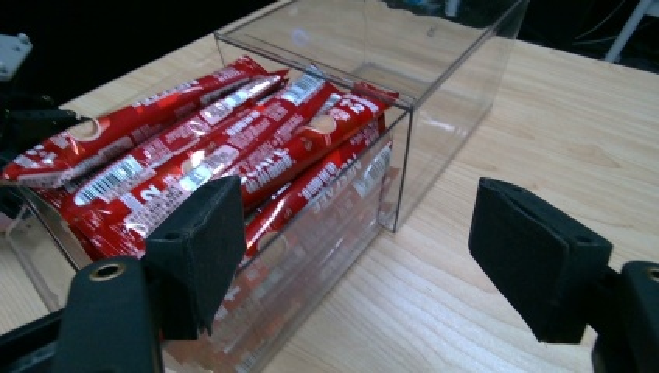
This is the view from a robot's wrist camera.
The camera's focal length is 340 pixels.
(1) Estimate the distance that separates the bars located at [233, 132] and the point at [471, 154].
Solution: 21.1 cm
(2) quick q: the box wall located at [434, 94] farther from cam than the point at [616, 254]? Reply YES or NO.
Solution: NO
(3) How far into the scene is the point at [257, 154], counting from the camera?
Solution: 16.1 cm
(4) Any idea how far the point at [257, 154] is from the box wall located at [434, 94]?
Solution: 9.9 cm
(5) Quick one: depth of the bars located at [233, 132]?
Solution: 17.2 cm
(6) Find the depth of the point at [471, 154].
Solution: 29.3 cm
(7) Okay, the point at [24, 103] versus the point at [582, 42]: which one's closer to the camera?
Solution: the point at [24, 103]
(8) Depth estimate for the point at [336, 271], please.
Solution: 20.8 cm
